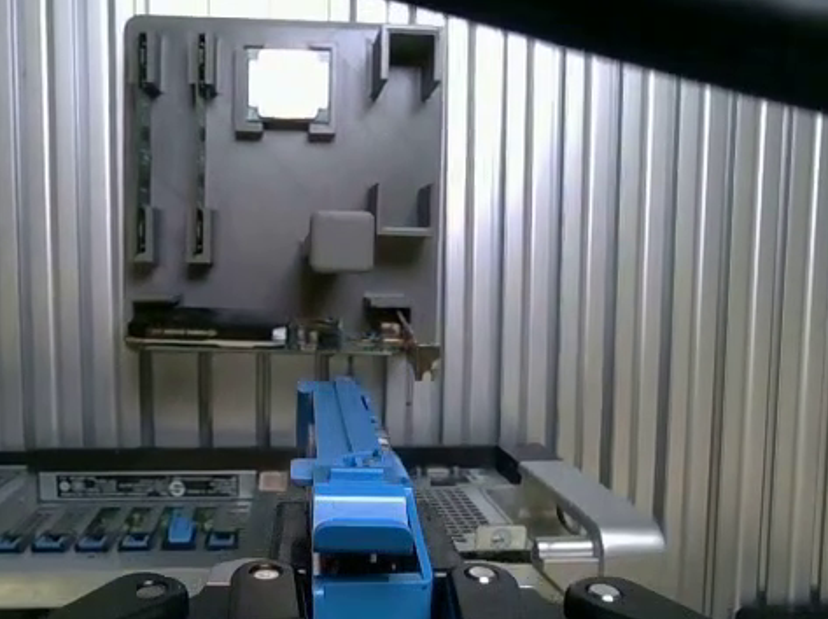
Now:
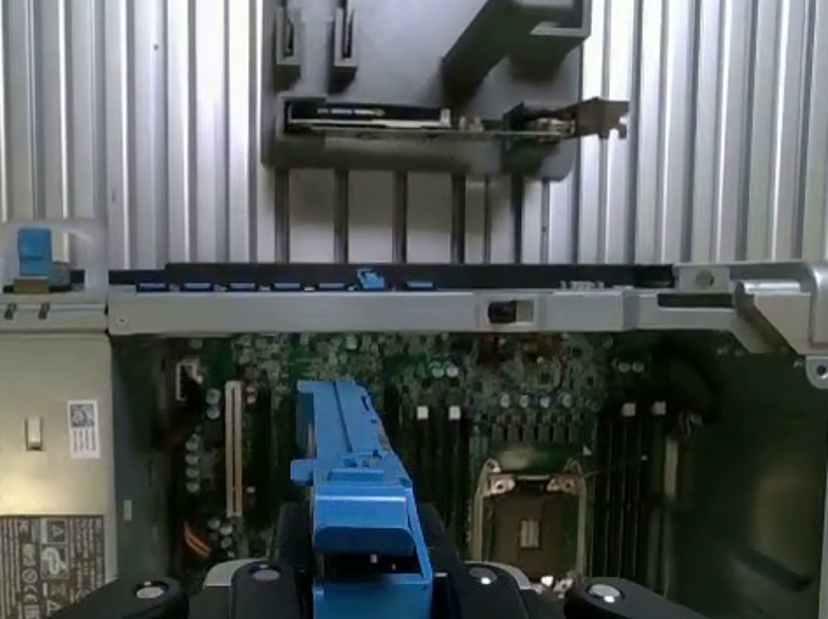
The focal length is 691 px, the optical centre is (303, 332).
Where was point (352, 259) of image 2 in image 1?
[216, 438]
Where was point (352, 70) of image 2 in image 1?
[206, 264]
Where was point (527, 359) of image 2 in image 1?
hidden
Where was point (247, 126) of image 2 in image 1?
[110, 310]
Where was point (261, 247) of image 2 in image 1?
[126, 427]
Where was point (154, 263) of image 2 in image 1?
[22, 441]
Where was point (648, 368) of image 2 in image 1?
hidden
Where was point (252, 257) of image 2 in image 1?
[118, 437]
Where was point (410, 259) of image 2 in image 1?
[274, 437]
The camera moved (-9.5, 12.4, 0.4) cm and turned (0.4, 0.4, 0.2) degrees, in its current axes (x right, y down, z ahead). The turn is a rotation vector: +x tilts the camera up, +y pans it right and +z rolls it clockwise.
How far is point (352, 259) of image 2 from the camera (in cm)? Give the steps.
Match in image 1: (216, 438)
Lens distortion: small
Without the rotation = (216, 438) rotated by (-0.4, -0.4, -0.2) degrees = (211, 443)
Parallax in y = 443 - 259 = 184 px
Pixels from centre = 443 - 332 = 111 px
Depth = (focal length × move down - pixels from centre × move ahead) / parallax = (691 × 12.4 - 111 × 0.4) / 184 = (8568.4 - 44.4) / 184 = 8524 / 184 = 46.3 cm
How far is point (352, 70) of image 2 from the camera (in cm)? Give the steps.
Match in image 1: (206, 264)
Lens distortion: small
Without the rotation = (206, 264) rotated by (-0.4, -0.4, -0.2) degrees = (201, 269)
Parallax in y = 269 - 70 = 199 px
Pixels from centre = 269 - 332 = -63 px
Depth = (focal length × move down - pixels from centre × move ahead) / parallax = (691 × 12.4 - (-63) × 0.4) / 199 = (8568.4 - (-25.2)) / 199 = 8593.6 / 199 = 43.2 cm
